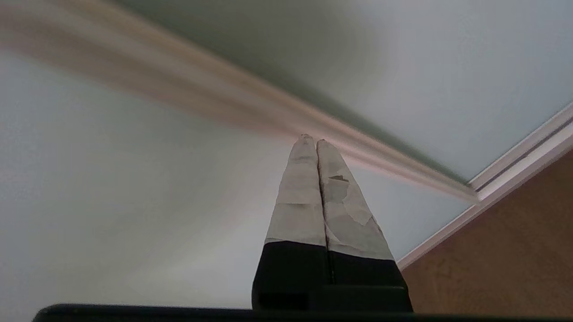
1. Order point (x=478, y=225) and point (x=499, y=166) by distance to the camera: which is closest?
point (x=499, y=166)
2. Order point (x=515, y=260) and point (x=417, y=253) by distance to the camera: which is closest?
point (x=515, y=260)
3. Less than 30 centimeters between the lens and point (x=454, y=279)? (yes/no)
no
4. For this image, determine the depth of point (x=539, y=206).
approximately 63.7 centimeters
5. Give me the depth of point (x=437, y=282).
approximately 71.0 centimeters
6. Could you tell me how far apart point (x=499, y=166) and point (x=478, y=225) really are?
approximately 17.2 centimeters
